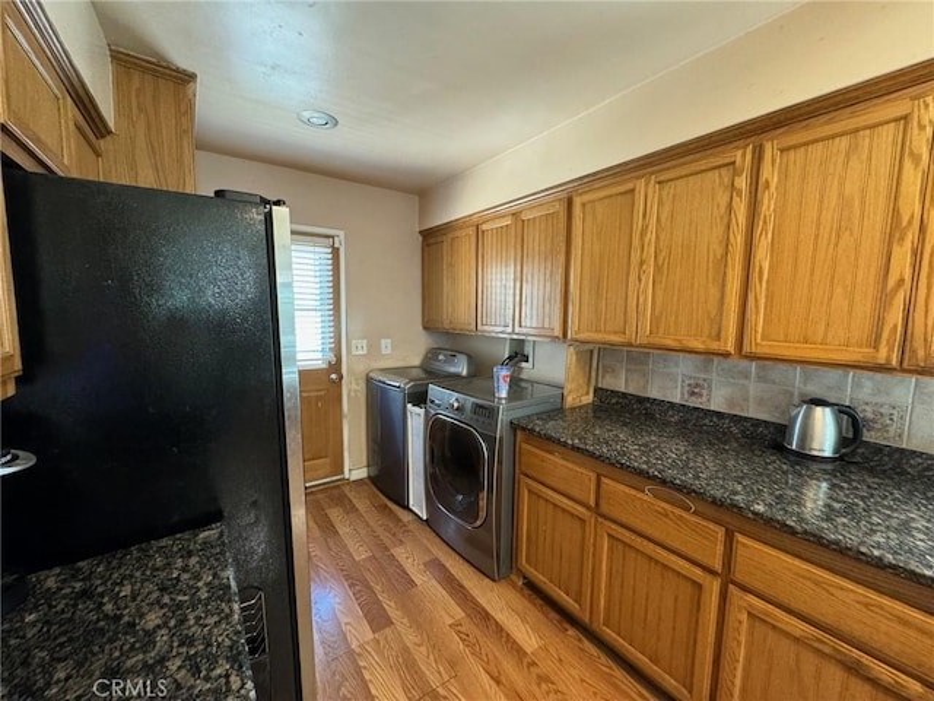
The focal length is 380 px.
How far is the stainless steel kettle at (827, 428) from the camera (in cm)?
141.0
